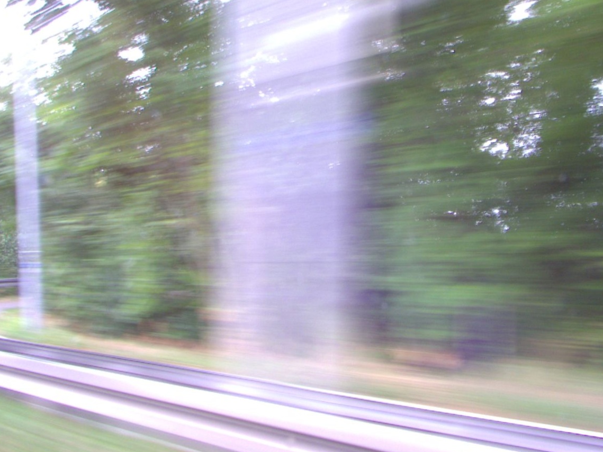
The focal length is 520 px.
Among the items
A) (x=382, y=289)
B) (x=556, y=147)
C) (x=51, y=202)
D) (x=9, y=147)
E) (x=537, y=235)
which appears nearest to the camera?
(x=382, y=289)

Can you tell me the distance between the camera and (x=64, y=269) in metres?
12.7

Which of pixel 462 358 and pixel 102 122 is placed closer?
pixel 102 122

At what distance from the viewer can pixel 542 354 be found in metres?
7.15

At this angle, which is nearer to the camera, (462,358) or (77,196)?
(77,196)

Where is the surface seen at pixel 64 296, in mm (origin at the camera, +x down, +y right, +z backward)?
(1616, -5484, -12945)

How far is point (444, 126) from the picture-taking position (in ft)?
20.5

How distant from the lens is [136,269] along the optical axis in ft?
35.8

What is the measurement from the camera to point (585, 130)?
8.81 meters

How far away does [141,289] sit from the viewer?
10.4 m

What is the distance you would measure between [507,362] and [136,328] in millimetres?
17133

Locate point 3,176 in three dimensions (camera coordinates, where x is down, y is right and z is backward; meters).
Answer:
(-1.12, -7.14, -13.77)

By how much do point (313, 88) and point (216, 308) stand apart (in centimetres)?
745

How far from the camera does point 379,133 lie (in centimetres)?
645

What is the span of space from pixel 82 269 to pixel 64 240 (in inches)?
40.0

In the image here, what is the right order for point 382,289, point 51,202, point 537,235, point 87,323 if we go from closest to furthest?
point 382,289 → point 537,235 → point 87,323 → point 51,202

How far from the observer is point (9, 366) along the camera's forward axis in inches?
189

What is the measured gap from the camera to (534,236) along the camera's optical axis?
293 inches

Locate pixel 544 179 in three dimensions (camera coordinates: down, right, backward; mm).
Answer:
(-924, 4967, -10151)

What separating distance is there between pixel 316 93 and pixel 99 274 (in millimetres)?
9901

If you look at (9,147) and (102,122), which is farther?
(9,147)

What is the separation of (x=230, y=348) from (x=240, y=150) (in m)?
2.79

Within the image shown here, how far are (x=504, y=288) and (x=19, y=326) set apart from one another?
9271mm
